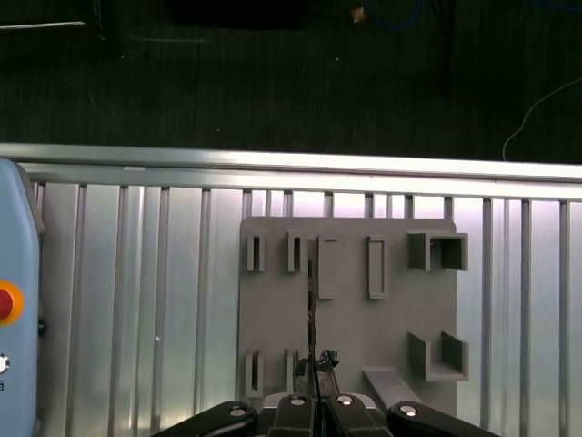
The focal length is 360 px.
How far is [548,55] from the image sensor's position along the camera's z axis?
1231 mm

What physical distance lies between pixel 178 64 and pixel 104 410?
1091 millimetres

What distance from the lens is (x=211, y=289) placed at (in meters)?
0.344

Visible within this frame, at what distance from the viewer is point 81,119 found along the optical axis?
1.144 m

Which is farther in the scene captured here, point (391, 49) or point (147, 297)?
point (391, 49)

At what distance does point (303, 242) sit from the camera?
31.9cm

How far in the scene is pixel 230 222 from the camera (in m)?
0.347

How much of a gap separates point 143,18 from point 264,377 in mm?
1245

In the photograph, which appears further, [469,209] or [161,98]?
[161,98]

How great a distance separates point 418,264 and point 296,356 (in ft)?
0.455

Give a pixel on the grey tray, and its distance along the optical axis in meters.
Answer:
[382,338], 0.341 meters

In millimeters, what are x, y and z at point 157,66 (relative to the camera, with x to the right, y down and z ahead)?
(-427, -506, 1157)

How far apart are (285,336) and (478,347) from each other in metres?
0.191

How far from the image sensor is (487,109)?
1.206 meters

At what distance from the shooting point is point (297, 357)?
1.075 ft

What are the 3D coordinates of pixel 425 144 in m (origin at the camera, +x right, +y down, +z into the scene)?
(0.446, -0.261, 1.185)

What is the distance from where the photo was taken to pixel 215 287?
344 millimetres

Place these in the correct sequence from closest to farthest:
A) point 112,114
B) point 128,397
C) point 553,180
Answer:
1. point 128,397
2. point 553,180
3. point 112,114
